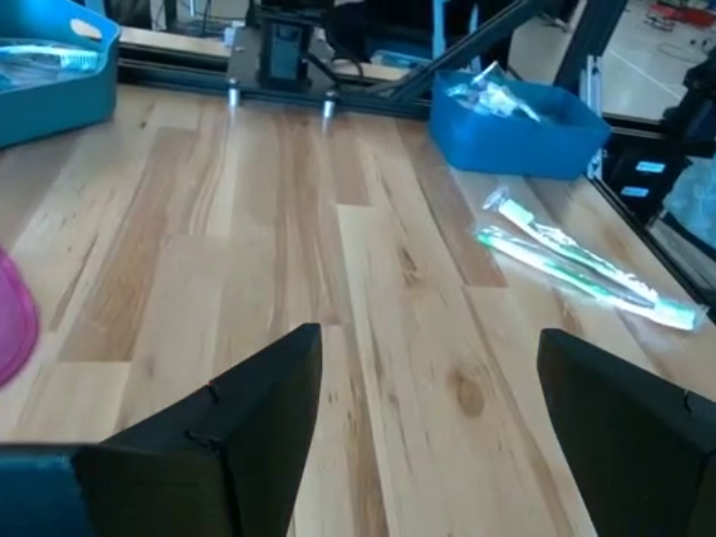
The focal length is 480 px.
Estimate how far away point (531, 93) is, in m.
0.601
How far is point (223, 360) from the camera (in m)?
0.285
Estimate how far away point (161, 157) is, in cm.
43.3
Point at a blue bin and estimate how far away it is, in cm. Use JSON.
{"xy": [491, 143], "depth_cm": 51.2}
